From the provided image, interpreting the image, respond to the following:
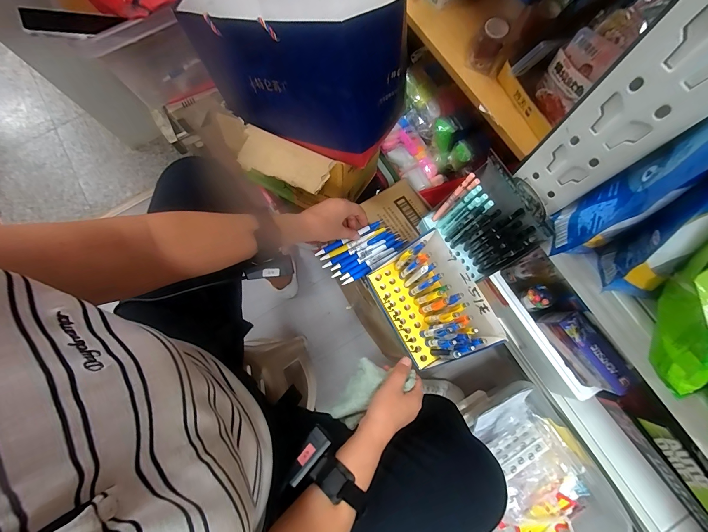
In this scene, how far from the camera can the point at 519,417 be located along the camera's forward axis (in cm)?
71.8

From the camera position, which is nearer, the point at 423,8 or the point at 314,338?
the point at 423,8

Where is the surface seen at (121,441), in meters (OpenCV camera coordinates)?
(-0.152, 0.115, 0.205)

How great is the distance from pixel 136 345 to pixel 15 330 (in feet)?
0.222

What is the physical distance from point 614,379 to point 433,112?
63.1 centimetres

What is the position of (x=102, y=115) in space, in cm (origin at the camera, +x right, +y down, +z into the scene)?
(-71.8, -42.9, 89.2)

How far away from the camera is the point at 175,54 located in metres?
0.630

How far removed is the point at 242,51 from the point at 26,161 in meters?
1.090

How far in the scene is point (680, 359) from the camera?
12.92 inches

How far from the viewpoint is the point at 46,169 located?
3.317ft

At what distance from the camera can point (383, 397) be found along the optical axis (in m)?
0.427

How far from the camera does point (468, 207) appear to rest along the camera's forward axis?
467mm

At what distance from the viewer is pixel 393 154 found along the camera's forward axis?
27.65 inches

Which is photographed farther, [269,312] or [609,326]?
[269,312]

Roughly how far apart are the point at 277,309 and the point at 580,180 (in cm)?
77.5

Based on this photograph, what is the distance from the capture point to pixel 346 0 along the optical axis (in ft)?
1.562

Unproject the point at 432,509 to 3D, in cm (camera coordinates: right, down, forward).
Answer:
(10.8, 33.4, 43.0)

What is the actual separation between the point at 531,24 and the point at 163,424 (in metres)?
0.693

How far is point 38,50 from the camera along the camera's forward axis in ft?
2.114

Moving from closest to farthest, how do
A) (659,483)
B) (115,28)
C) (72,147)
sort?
(115,28) → (659,483) → (72,147)

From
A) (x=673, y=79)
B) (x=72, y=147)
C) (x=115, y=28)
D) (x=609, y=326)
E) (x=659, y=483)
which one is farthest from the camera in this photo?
(x=72, y=147)

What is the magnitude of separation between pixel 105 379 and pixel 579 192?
47.4 cm
